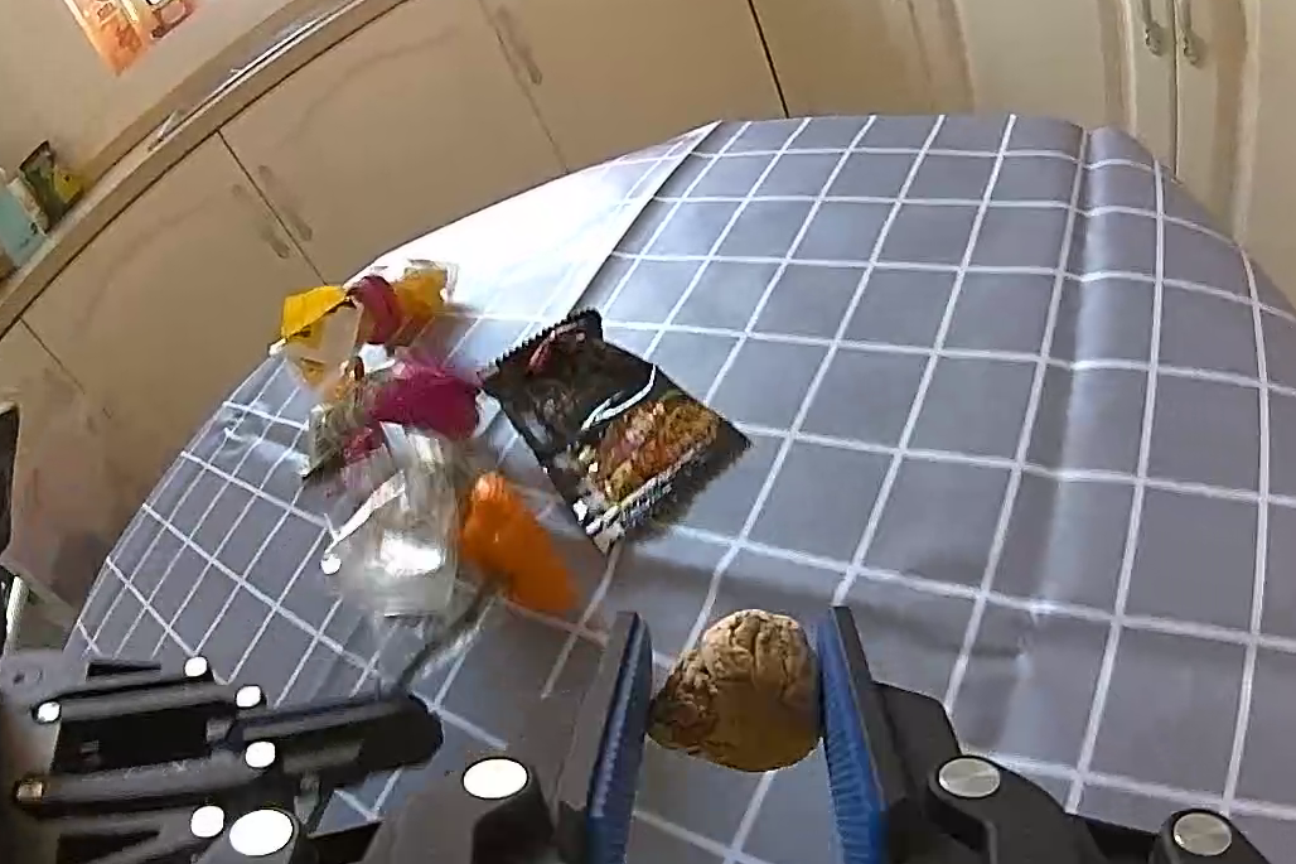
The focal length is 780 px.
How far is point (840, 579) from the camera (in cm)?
19.5
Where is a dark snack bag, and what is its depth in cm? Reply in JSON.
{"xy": [618, 438], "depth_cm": 24.5}
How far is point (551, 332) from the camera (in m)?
0.267
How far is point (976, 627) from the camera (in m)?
0.174
